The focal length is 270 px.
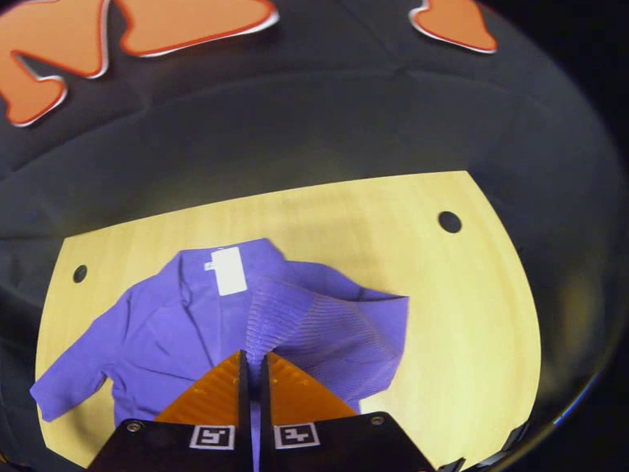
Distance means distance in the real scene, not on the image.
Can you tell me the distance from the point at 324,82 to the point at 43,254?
825mm

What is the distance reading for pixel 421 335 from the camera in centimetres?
36.8

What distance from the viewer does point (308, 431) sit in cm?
6.0

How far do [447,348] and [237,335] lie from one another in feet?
1.14

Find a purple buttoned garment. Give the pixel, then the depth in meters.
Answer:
[178,332], 0.346 meters

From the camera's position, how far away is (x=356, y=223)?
1.632 ft

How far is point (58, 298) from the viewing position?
0.38 m

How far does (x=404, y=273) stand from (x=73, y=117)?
571 mm

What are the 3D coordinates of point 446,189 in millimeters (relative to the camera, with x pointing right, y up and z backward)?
(321, 125, -552)

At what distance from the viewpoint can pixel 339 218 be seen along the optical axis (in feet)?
1.65

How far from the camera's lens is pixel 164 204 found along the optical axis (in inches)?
18.33

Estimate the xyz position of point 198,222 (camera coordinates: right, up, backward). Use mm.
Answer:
(-241, 34, -503)

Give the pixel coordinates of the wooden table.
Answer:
(469, 316)

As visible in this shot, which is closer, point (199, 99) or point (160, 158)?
point (199, 99)

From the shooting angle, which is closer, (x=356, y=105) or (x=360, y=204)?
(x=356, y=105)

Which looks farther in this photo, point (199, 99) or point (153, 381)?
point (153, 381)

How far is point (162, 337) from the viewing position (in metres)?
0.34

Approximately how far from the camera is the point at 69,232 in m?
0.43

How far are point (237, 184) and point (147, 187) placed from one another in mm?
173
